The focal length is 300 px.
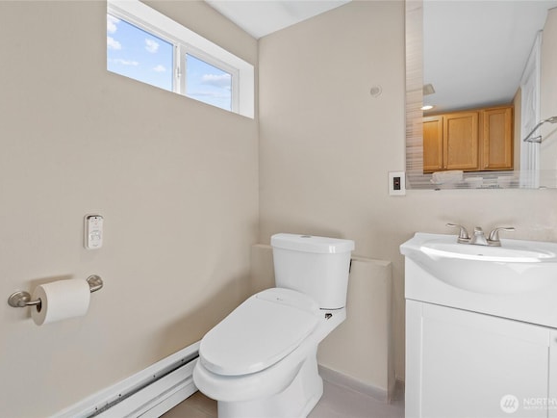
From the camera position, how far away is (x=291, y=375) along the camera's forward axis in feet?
3.79

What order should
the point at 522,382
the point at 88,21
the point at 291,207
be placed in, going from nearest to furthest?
the point at 522,382
the point at 88,21
the point at 291,207

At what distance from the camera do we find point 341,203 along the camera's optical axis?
65.6 inches

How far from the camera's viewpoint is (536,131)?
1201 millimetres

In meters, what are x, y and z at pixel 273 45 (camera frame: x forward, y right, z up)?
(1.94, -0.03, 1.06)

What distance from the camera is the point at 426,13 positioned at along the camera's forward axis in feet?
4.62

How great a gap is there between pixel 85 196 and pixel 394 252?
1.42m

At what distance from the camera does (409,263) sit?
1.19 m

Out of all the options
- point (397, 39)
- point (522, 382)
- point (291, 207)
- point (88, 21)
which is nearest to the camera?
point (522, 382)

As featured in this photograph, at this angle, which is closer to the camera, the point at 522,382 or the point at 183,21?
the point at 522,382

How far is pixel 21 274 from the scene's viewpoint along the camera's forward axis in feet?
3.43

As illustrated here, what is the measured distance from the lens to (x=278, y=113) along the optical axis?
1.92 m

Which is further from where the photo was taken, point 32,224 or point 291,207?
point 291,207

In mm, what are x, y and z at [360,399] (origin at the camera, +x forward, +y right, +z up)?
(1494, 411, -955)

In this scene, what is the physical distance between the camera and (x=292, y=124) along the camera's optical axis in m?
1.85

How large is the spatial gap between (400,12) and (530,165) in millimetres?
943

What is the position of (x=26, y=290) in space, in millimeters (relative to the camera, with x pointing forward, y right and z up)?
(1055, -880, -284)

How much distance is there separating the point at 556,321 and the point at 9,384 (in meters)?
1.81

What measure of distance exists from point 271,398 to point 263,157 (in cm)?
136

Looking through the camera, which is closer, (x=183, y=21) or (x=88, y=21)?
(x=88, y=21)

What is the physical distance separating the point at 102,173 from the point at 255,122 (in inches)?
41.0

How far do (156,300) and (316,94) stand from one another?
1.40 m

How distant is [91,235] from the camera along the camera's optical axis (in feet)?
3.89
